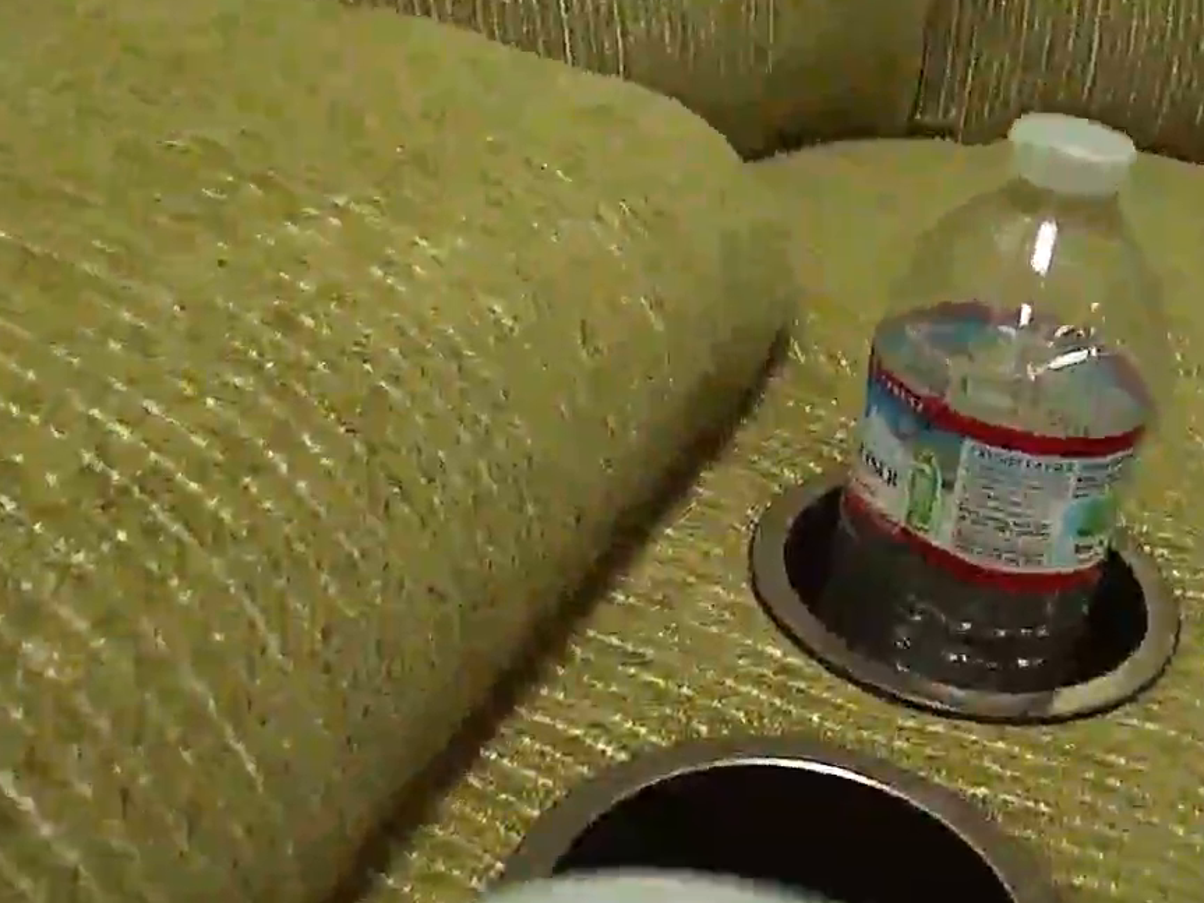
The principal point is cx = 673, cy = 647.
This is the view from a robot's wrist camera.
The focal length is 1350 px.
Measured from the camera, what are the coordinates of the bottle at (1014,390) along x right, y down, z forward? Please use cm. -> (7.2, -5.5, 28.5)
